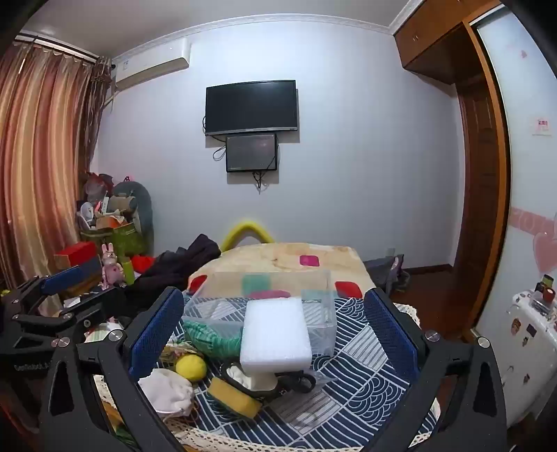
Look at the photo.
The distance from the white foam block at (275, 336) to the blue patterned cloth at (366, 376) is 164 millimeters.
The distance from the yellow-green sponge at (234, 398) to the white drawstring bag at (167, 393) is 85 millimeters.
The distance from the blanket-covered bed at (289, 257) to the yellow ball at (190, 368) is 727 millimeters.
The distance from the green knit cloth at (212, 339) to the black-rimmed cream pouch at (265, 381) is 101 millimeters.
